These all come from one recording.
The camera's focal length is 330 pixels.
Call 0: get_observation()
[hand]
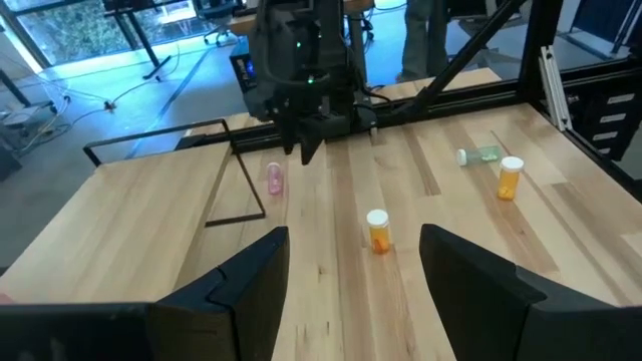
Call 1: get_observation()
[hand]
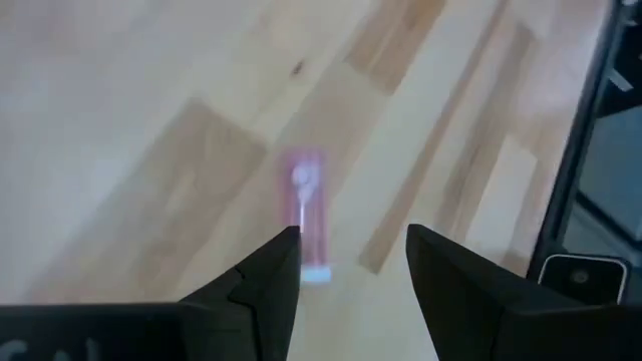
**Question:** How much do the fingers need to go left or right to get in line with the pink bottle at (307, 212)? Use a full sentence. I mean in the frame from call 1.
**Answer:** Measured left/right from the fingertips, the pink bottle at (307, 212) sits 1.9 cm to the left.

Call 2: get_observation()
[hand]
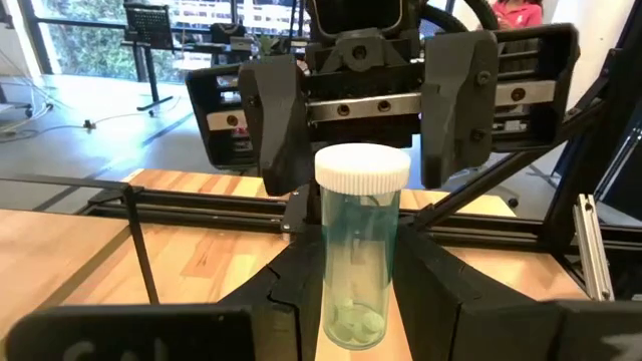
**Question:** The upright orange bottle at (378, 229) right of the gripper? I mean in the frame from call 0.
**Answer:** yes

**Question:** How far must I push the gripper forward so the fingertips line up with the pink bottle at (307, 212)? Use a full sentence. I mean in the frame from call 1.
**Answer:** For the fingertips to be even with the pink bottle at (307, 212), the arm must advance 6.3 cm.

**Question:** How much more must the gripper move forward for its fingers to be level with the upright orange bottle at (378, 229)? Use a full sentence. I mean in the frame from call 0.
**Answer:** Projected onto the approach axis, the distance from the fingertips to the upright orange bottle at (378, 229) comes to 26.5 cm.

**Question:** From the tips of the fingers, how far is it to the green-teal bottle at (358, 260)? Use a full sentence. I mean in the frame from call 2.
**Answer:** The separation between the fingertips and the green-teal bottle at (358, 260) measures 1.8 cm.

